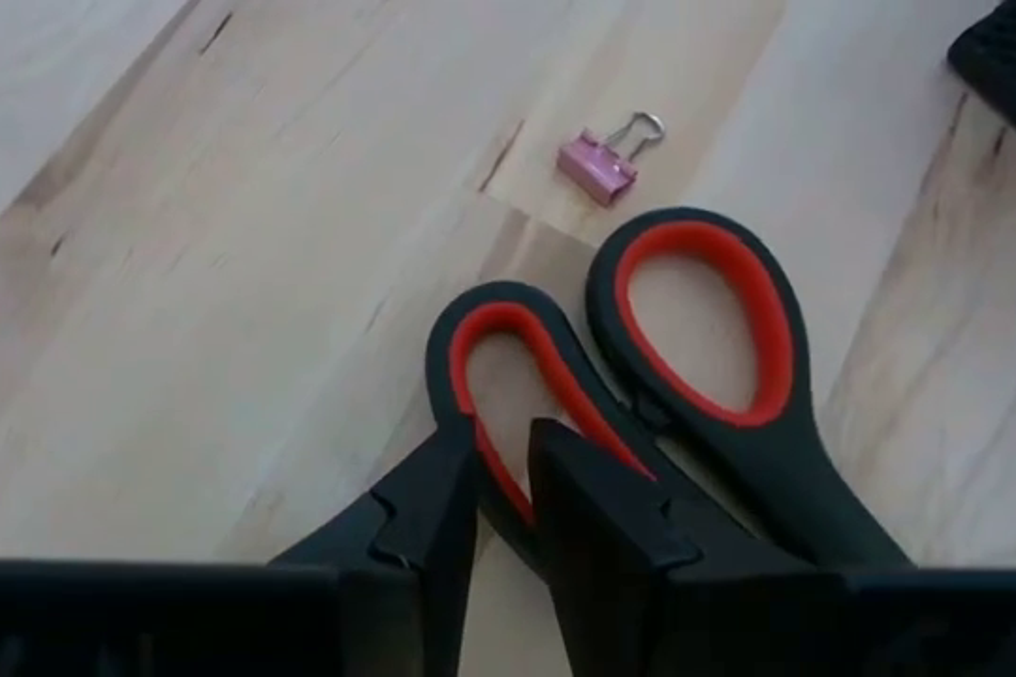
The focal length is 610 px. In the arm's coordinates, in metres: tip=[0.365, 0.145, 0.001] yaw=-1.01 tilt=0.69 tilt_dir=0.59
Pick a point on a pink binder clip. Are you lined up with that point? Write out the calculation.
Pink binder clip: at (591, 162)
Going straight down, the gripper lands at: (497, 451)
Offset right in the image ≈ 0.022 m
Offset up in the image ≈ 0.062 m
Image right, in the arm's axes = (cos(yaw), sin(yaw)) = (cos(-1.01), sin(-1.01)) = (0.532, -0.847)
Image up, in the arm's axes = (-sin(yaw), cos(yaw)) = (0.847, 0.532)
Move = offset right × image right + offset up × image up = 0.022 × (0.532, -0.847) + 0.062 × (0.847, 0.532) = (0.064, 0.014) m
New position = tip + move = (0.365, 0.145) + (0.064, 0.014) = (0.429, 0.159) m
Distance to move = √(0.064² + 0.014²) = 0.066 m
Lined up (within 0.02 m)? 0.066 ≥ 0.02, so no
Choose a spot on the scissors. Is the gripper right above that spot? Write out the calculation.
Scissors: at (759, 444)
Going straight down, the gripper lands at: (497, 451)
Offset right in the image ≈ 0.047 m
Offset up in the image ≈ 0.001 m
Image right, in the arm's axes = (cos(yaw), sin(yaw)) = (cos(-1.01), sin(-1.01)) = (0.532, -0.847)
Image up, in the arm's axes = (-sin(yaw), cos(yaw)) = (0.847, 0.532)
Move = offset right × image right + offset up × image up = 0.047 × (0.532, -0.847) + 0.001 × (0.847, 0.532) = (0.026, -0.039) m
New position = tip + move = (0.365, 0.145) + (0.026, -0.039) = (0.391, 0.106) m
Distance to move = √(0.026² + (-0.039)²) = 0.047 m
Lined up (within 0.02 m)? 0.047 ≥ 0.02, so no
